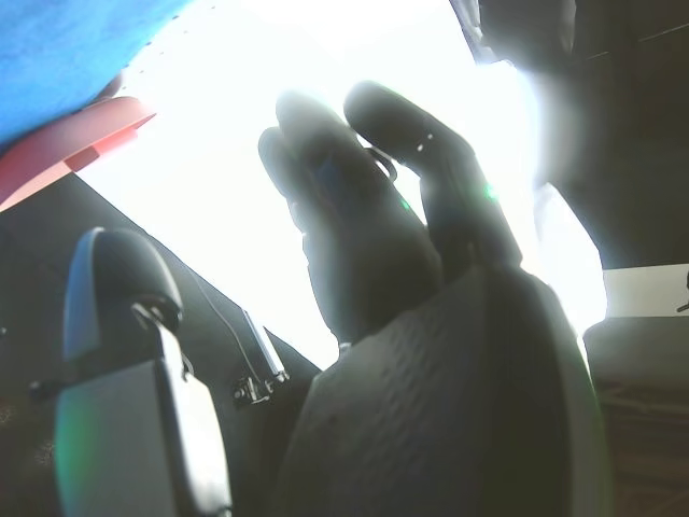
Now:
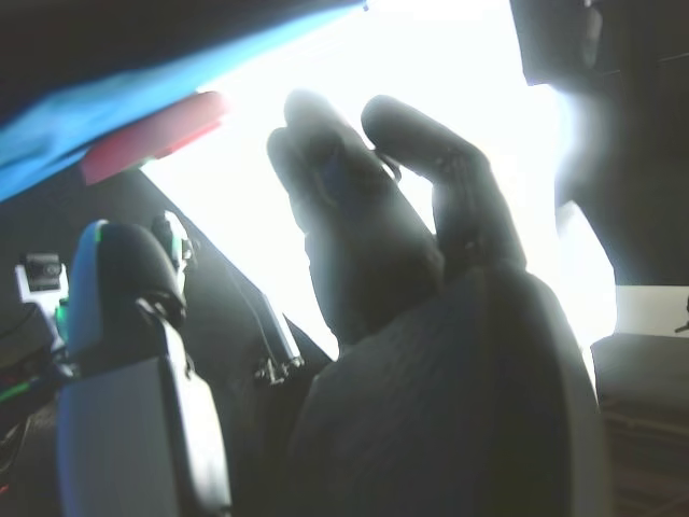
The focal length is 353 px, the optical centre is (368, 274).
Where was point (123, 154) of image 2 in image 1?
[28, 168]
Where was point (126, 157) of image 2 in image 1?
[32, 171]
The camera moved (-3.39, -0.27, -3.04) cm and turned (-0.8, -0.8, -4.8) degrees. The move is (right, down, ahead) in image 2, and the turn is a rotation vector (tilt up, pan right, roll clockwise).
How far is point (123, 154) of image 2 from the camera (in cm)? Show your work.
Match in image 1: (28, 168)
Lens distortion: too large to triangulate
Estimated depth ≈ 25.7 cm
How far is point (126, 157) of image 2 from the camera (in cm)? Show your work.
Match in image 1: (32, 171)
Lens distortion: too large to triangulate
Estimated depth ≈ 25.7 cm
